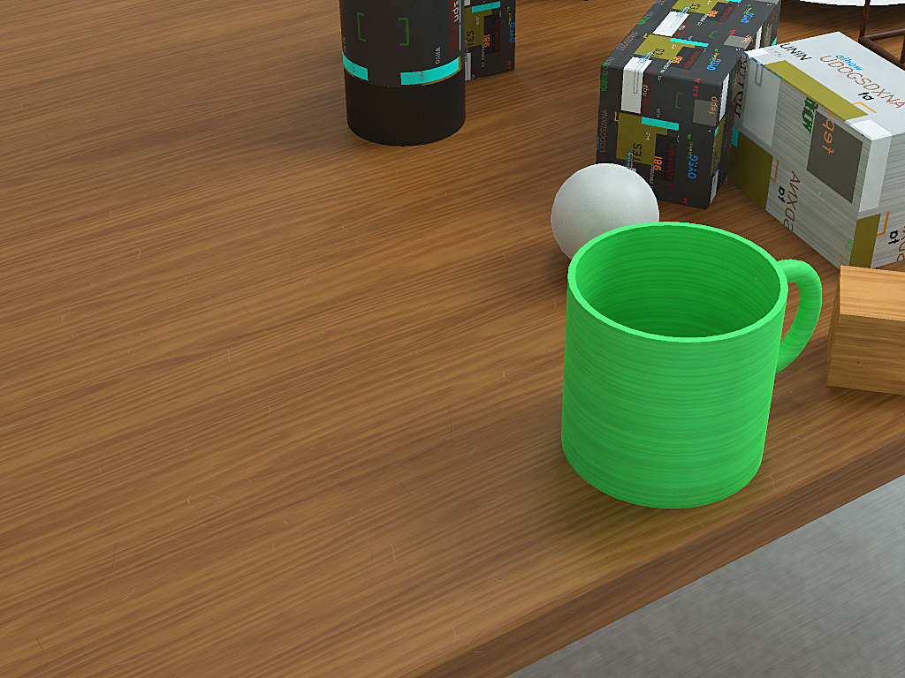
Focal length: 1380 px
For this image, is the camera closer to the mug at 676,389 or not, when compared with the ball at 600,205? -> yep
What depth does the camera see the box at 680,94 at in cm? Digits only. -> 75.6
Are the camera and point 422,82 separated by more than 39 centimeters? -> yep
